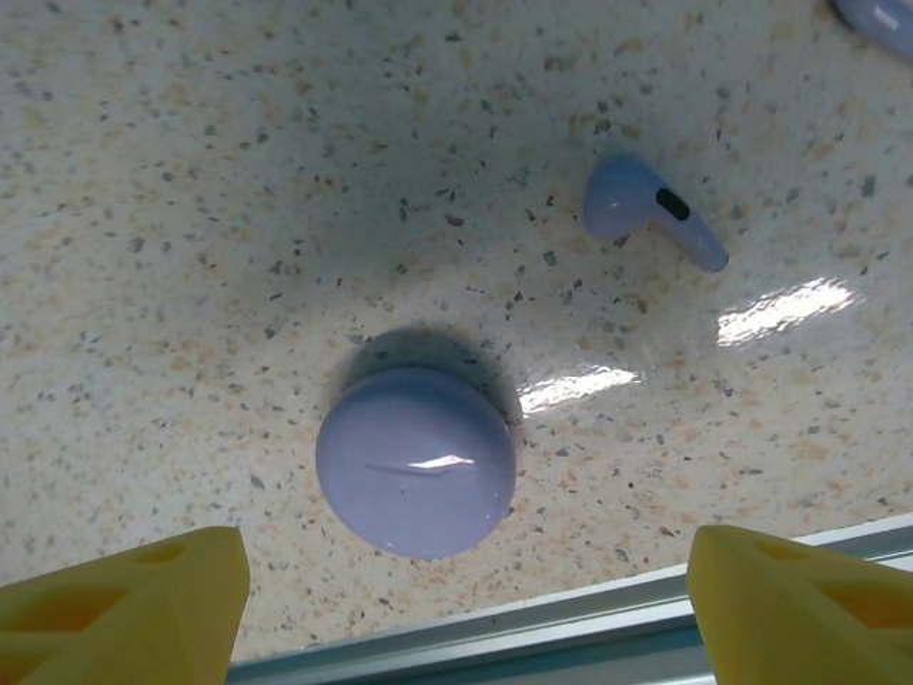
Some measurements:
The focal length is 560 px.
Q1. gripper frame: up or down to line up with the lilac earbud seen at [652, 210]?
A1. up

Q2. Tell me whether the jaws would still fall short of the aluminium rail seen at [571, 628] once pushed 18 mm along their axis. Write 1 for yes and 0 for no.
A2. 1

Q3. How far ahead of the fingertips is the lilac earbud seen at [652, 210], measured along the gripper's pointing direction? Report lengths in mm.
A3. 37 mm

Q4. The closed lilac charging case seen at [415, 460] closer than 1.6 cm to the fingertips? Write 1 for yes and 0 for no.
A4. 0

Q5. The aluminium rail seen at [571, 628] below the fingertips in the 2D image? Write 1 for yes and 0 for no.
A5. 1

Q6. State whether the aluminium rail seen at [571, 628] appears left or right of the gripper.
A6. right

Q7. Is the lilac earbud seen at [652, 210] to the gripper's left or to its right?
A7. right

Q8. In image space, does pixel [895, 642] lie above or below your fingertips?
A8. below

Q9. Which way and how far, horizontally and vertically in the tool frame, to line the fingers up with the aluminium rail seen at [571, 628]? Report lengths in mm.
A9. right: 32 mm; down: 75 mm

